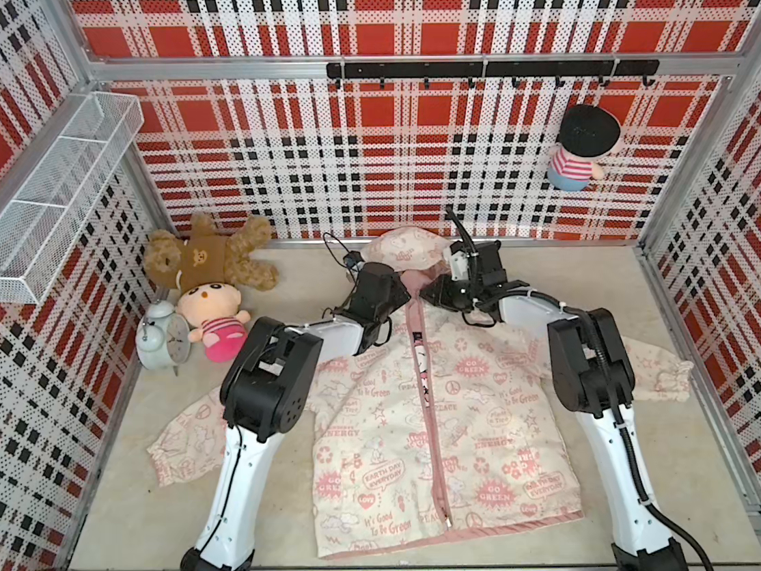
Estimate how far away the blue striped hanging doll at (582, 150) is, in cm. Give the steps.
Edge pixels: (568, 192), (596, 107)
Real size ≈ 16.7 cm
Apparent size = sqrt((596 - 568)^2 + (192 - 107)^2) = 89 px
Focal length ≈ 500 px
Depth = focal length * real size / apparent size = 500 * 16.7 / 89 = 93.8 cm
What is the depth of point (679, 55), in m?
0.914
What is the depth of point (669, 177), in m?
1.131
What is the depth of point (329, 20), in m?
0.867
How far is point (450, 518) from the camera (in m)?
0.826
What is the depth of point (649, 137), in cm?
105.7
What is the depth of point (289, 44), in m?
0.900
